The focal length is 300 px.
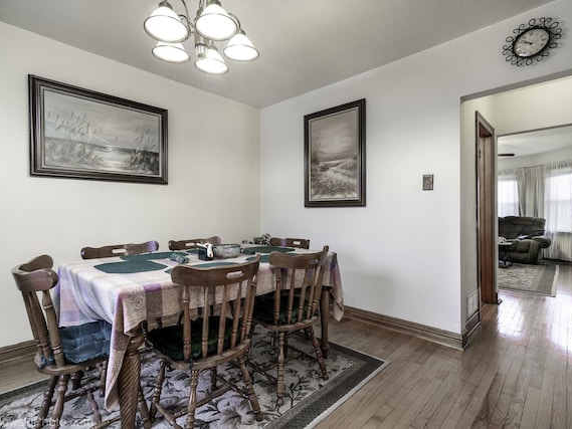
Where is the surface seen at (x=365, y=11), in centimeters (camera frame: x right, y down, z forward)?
(59, -149, 218)

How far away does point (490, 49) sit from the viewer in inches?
94.1

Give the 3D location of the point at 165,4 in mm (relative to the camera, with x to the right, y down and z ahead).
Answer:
(-627, -1095, 1552)

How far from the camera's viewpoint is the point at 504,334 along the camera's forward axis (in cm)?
281

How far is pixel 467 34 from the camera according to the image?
2.48 metres

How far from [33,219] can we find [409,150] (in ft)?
11.1

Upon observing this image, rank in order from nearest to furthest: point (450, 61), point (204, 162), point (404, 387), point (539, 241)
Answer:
point (404, 387) → point (450, 61) → point (204, 162) → point (539, 241)

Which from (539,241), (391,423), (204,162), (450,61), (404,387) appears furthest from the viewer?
(539,241)

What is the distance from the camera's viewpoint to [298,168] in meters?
3.86

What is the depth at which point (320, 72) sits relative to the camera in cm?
318

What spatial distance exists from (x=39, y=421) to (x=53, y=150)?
2.04m

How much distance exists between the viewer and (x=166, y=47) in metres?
1.85

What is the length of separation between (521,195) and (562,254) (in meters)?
1.64

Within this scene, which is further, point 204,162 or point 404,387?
point 204,162

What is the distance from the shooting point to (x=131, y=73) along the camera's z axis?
120 inches

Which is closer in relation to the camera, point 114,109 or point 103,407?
point 103,407

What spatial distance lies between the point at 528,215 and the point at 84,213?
9.16m

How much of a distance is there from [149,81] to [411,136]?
109 inches

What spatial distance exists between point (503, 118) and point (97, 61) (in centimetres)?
462

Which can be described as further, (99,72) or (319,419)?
(99,72)

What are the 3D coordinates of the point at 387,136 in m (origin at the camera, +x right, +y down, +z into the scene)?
(1.04, -0.80, 3.03)

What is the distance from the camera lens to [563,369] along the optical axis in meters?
2.14

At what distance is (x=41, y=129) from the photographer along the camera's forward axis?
97.9 inches
